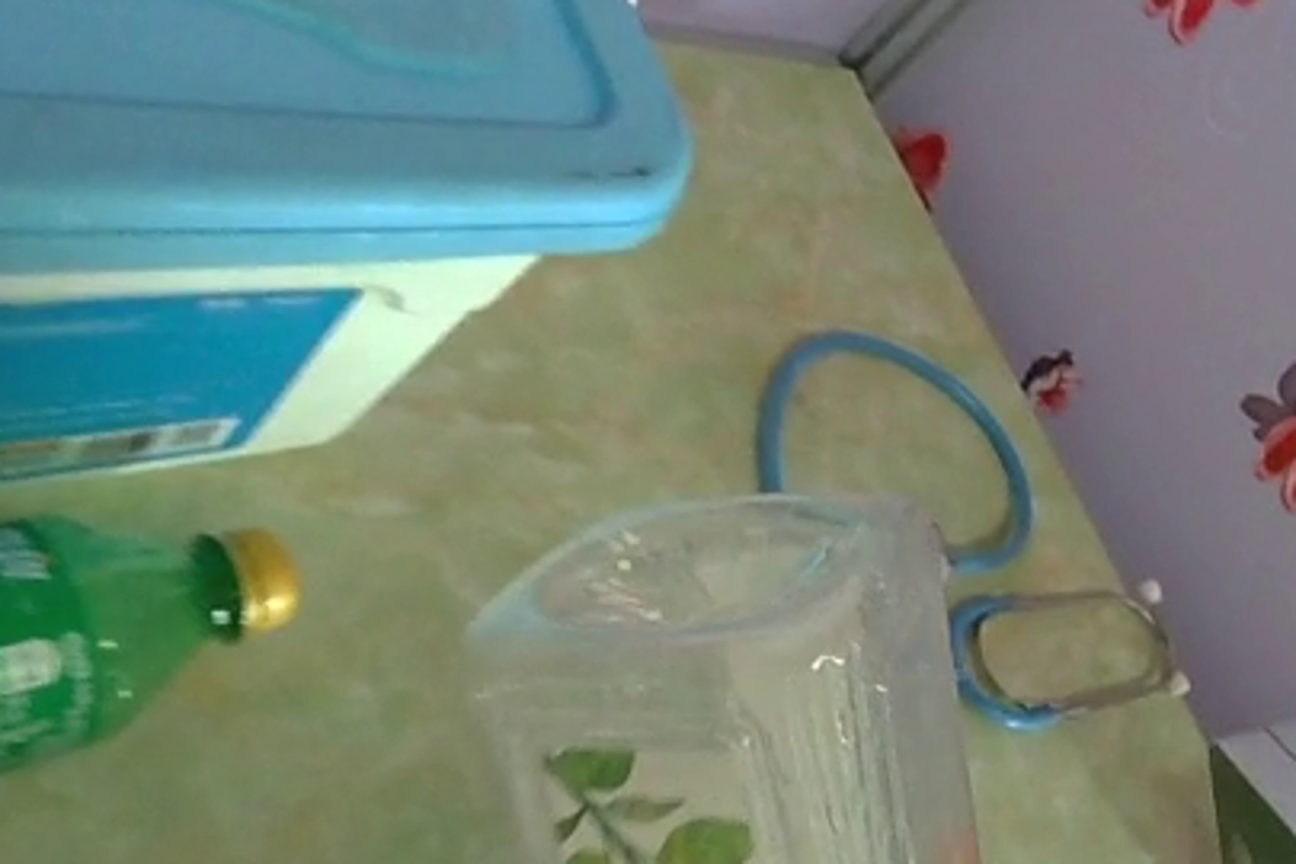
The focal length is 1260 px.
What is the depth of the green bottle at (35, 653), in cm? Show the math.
Actual size ~ 5.7 cm
Edges: (5, 526), (60, 753)
Size in the image = sqrt((60 - 5)**2 + (753 - 526)**2) = 234 px
Depth = focal length * actual size / size in the image = 1260 * 5.7 / 234 = 30.7 cm
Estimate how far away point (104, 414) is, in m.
0.332
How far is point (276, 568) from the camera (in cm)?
35.8
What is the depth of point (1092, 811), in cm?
61.1
